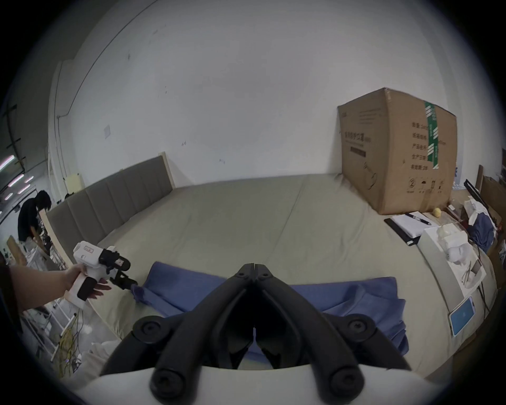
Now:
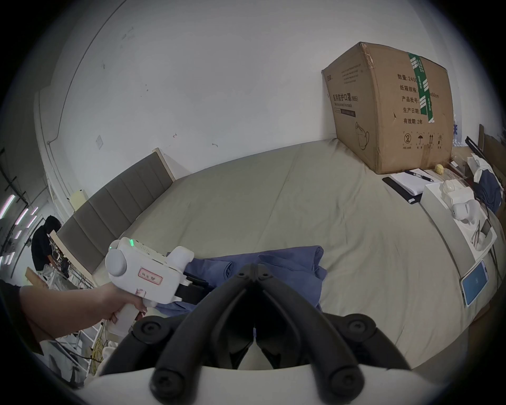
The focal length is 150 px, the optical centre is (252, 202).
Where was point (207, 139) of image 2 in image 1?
[215, 153]
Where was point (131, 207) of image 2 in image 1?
[127, 205]
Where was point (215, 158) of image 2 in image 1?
[219, 174]
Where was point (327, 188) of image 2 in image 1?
[332, 224]
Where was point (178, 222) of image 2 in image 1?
[176, 233]
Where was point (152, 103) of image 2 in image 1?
[168, 105]
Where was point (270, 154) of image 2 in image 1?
[276, 180]
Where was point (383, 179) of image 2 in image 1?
[384, 220]
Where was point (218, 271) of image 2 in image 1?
hidden
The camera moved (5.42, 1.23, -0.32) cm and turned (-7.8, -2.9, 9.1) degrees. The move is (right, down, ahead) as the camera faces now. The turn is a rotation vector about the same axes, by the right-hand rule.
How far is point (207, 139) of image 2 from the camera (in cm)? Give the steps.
Same point in image 1: (215, 153)
Lens distortion: too large to triangulate
Estimated depth ≈ 110.9 cm
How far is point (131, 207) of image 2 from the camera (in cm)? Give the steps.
Same point in image 1: (127, 205)
Lens distortion: too large to triangulate
Estimated depth ≈ 89.2 cm
